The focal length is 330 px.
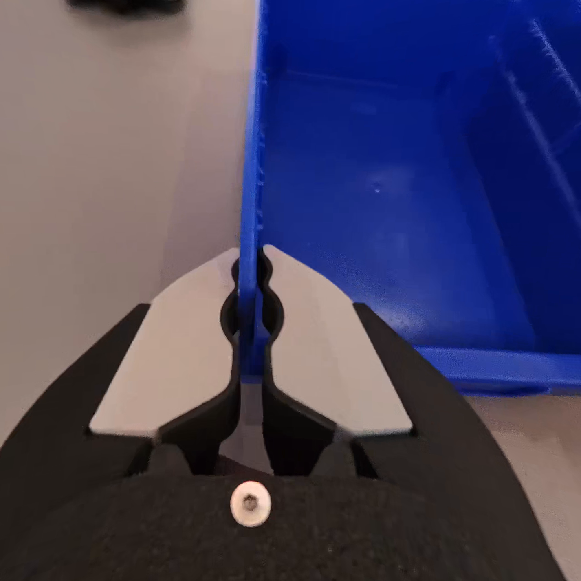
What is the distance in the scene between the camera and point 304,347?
82mm

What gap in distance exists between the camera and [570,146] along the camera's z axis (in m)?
0.219

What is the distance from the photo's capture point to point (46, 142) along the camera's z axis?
0.704 ft

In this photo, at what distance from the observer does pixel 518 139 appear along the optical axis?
25.2 centimetres

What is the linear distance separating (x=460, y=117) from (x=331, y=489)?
1.133ft

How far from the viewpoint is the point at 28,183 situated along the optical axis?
19.9 cm

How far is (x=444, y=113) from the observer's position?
0.315 metres

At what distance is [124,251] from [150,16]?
0.266 metres

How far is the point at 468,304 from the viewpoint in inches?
9.16

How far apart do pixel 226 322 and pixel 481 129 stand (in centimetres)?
29.6

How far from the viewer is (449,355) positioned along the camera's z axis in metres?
0.157

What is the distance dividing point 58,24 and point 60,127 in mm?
136

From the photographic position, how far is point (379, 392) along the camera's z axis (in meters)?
0.074

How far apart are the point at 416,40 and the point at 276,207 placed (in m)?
0.198

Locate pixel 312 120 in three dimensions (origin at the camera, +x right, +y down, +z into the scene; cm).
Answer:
(1.6, -14.6, 27.7)

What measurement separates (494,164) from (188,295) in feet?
0.897

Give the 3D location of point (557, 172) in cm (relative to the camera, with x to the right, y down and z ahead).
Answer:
(16.6, -7.5, 22.5)

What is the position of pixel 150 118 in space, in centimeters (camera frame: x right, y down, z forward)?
(-11.2, -13.7, 24.4)
